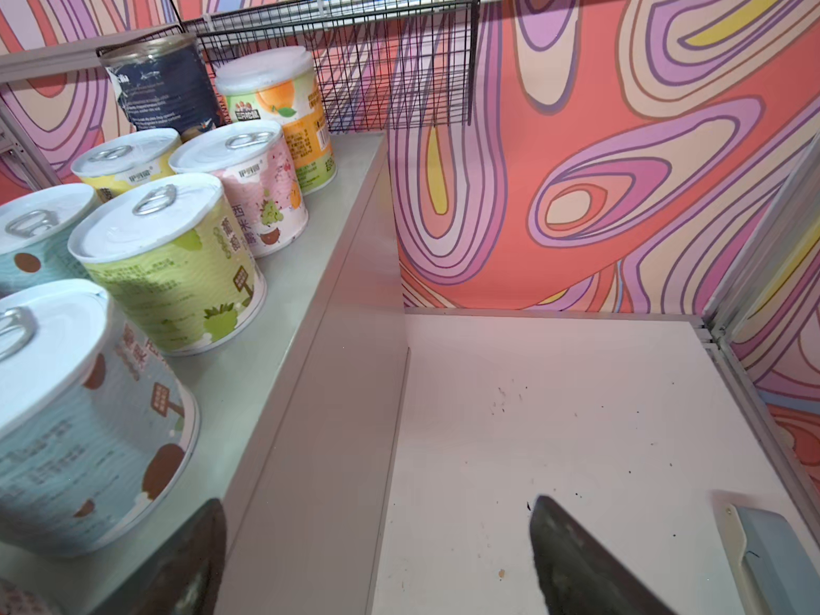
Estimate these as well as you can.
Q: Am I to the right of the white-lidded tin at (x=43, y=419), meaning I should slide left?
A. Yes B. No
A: A.
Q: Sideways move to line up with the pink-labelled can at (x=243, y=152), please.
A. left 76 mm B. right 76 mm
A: A.
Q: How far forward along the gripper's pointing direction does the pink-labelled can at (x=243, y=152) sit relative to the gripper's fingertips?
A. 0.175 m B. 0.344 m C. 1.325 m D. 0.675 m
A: A.
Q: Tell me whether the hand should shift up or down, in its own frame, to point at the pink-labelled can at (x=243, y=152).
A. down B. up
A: B.
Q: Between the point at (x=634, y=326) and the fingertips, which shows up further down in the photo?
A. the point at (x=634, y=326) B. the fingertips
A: B.
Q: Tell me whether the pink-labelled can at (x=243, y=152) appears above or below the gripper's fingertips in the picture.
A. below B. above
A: B.
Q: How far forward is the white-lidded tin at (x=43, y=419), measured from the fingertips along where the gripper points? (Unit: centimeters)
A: 1.6 cm.
